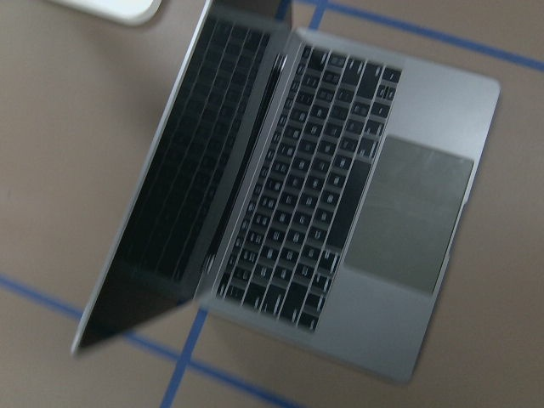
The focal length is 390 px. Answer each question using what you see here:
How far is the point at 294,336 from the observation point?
369 millimetres

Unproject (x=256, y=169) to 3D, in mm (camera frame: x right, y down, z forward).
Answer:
(-15, -35, 383)

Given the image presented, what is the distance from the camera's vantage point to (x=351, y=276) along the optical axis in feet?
1.211

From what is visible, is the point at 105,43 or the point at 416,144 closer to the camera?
the point at 416,144

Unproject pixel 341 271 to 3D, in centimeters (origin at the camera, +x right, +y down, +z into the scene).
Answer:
(6.5, 6.2, 36.8)

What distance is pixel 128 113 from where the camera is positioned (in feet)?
1.374

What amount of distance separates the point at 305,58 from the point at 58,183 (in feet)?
0.947

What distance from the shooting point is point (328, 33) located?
1.326 feet

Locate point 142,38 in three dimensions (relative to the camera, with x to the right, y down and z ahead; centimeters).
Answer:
(-14.0, -18.1, 42.6)

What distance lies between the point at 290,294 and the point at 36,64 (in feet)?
1.222

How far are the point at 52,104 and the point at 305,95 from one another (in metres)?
0.275

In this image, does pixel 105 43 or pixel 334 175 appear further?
pixel 105 43

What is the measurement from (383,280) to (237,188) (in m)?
0.163

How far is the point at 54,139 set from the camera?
424 mm

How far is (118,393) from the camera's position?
1.275 feet

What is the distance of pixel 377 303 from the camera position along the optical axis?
0.368m

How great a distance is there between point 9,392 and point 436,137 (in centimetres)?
49.7

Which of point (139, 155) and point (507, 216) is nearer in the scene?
point (507, 216)

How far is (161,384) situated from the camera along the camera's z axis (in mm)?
383

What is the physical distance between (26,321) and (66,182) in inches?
5.86

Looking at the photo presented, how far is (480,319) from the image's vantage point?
0.365 meters
